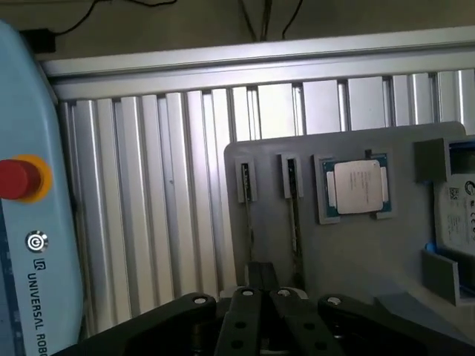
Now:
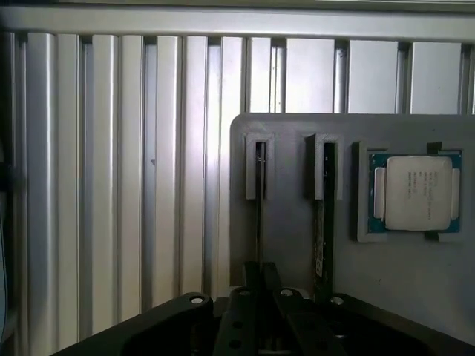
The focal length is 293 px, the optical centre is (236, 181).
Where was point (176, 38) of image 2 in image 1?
[179, 94]
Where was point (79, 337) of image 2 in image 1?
[130, 313]
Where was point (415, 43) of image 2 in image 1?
[349, 79]
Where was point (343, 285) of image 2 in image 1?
[314, 257]
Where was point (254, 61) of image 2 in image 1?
[236, 104]
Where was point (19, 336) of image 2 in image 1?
[89, 315]
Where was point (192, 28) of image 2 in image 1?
[189, 85]
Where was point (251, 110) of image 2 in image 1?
[238, 138]
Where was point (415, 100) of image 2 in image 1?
[354, 120]
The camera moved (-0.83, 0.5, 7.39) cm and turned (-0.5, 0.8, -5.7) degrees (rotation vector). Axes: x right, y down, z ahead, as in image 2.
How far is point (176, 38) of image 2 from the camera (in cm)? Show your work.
Match in image 1: (179, 94)
Lens distortion: small
Corrected for the turn = (179, 94) rotated by (0.5, -0.8, 5.7) degrees = (184, 86)
Shift in y = 86 - 38 = 48 px
Pixels from centre = 86 - 181 = -95 px
Depth = (focal length × move down - pixels from centre × move ahead) / shift = (293 × 0.5 - (-95) × 7.39) / 48 = (146.5 - (-702.05)) / 48 = 848.55 / 48 = 17.7 cm
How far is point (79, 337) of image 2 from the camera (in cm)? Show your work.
Match in image 1: (130, 313)
Lens distortion: small
Corrected for the turn = (130, 313) rotated by (0.5, -0.8, 5.7) degrees = (113, 299)
Shift in y = 299 - 337 = -38 px
Pixels from centre = 299 - 181 = 118 px
Depth = (focal length × move down - pixels from centre × move ahead) / shift = (293 × 0.5 - 118 × 7.39) / (-38) = (146.5 - 872.02) / (-38) = -725.52 / (-38) = 19.1 cm
